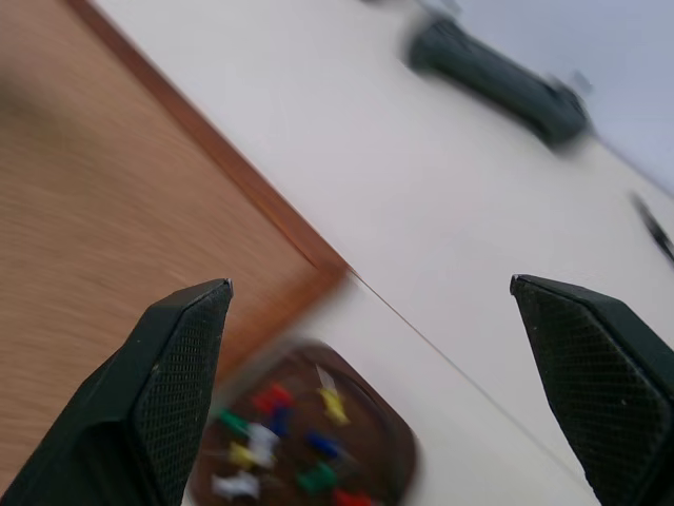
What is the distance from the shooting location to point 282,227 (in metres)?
0.25

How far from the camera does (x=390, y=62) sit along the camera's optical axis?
42.4 centimetres

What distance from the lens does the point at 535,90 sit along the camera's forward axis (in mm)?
444

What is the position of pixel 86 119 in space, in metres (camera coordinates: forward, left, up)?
(0.240, 0.144, 0.078)

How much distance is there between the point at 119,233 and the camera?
209 millimetres

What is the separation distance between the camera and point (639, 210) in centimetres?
44.7

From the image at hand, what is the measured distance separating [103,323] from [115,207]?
0.07m

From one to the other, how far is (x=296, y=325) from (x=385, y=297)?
66 mm

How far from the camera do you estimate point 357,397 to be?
206 mm

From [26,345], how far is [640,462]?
0.661 ft

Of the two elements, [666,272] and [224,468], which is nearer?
[224,468]

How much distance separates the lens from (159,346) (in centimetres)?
6.8

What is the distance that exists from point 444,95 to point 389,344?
0.30m

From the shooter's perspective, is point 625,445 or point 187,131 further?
point 187,131

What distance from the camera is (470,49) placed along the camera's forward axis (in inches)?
17.41

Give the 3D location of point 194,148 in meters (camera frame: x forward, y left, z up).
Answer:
(0.258, 0.086, 0.066)

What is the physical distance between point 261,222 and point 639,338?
8.00 inches

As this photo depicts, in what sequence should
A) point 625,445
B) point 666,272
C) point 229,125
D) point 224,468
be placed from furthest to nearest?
point 666,272
point 229,125
point 224,468
point 625,445

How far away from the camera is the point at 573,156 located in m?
0.46

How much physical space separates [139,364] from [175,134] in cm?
22.6

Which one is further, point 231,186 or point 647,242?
point 647,242

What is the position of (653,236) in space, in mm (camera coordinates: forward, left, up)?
(425, -334, 17)

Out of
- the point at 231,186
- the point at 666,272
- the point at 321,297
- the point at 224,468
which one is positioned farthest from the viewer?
the point at 666,272
